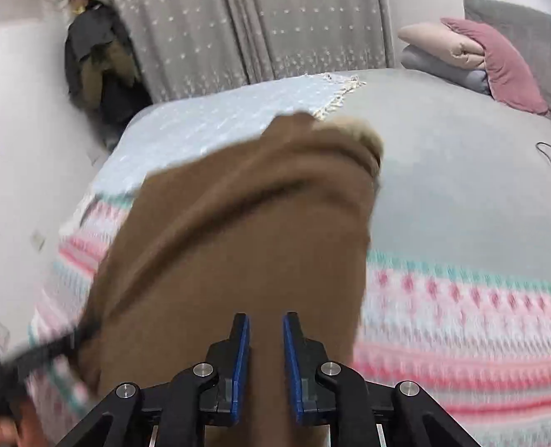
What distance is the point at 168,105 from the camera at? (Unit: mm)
The camera is 1003 mm from the point at 168,105.
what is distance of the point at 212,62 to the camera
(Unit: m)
Around 1.679 m.
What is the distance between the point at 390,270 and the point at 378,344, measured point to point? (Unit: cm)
About 8.3 cm, straight-line.
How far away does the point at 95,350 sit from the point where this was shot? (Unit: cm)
About 17.2 cm.
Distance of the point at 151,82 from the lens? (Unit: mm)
Maybe 1607 mm.
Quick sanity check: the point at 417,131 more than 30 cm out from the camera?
Yes
